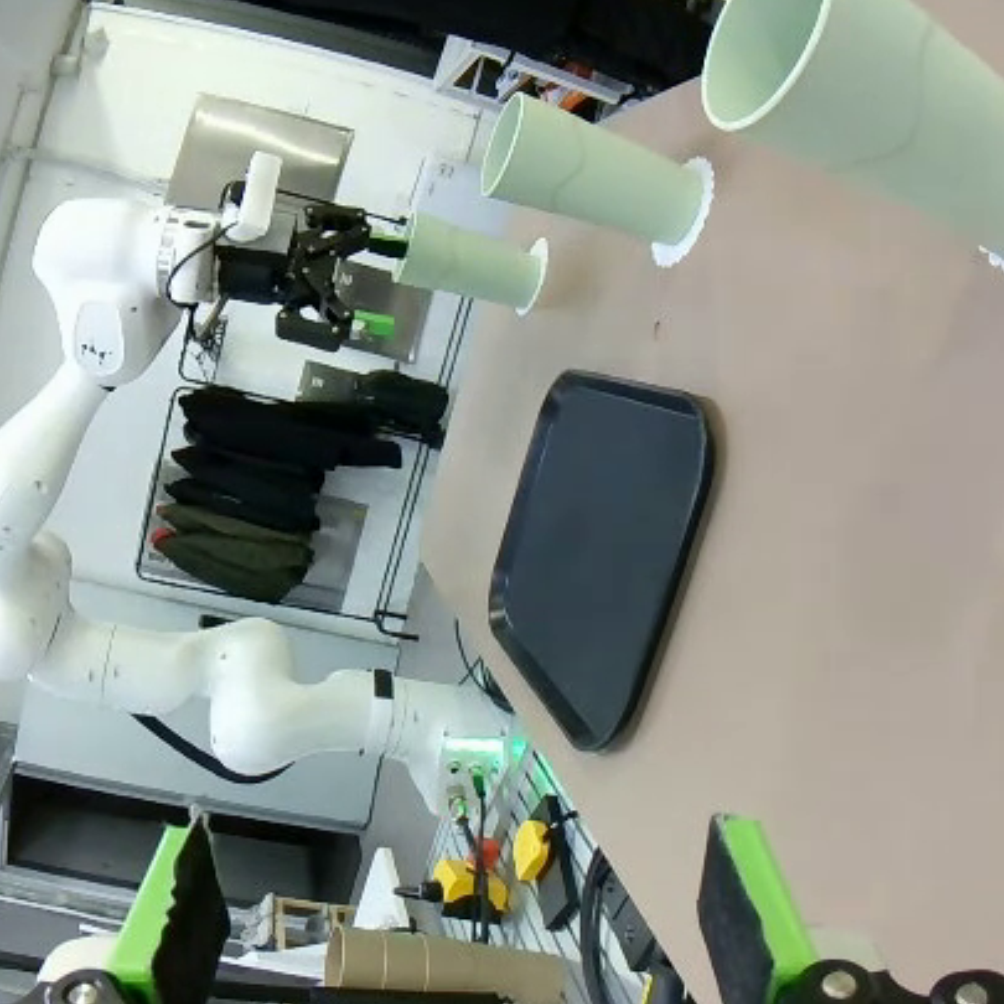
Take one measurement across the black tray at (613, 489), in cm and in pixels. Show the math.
Physical size ≈ 26.7 cm
Opposite edges: (548, 710), (644, 384)
Apparent size = √((644 − 548)² + (710 − 384)²) = 340 px
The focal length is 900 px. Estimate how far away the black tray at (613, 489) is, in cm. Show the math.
Distance = focal length × physical size / apparent size = 900 × 26.7 / 340 = 70.7 cm
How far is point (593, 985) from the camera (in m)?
0.83
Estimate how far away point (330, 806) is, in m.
4.98
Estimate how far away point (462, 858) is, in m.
1.12
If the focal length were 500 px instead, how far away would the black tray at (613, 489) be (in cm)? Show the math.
Distance = focal length × physical size / apparent size = 500 × 26.7 / 340 = 39.3 cm
